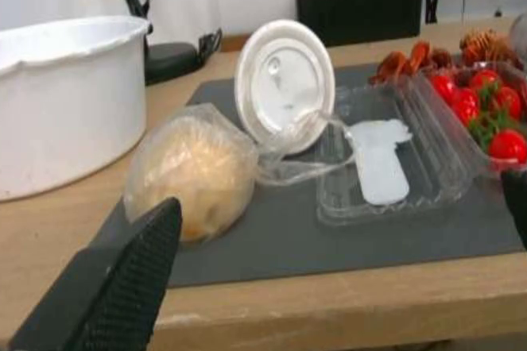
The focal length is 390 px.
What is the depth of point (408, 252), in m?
0.23
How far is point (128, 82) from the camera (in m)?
0.39
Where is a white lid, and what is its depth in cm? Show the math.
Position in the image: (284, 72)
Opposite edges: (235, 95), (328, 56)
Size in the image = √((328 - 235)² + (95 - 56)²) = 101 px
Real size ≈ 8.7 cm
Depth = focal length · real size / size in the image = 390 · 8.7 / 101 = 33.6 cm
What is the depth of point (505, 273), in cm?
21.4
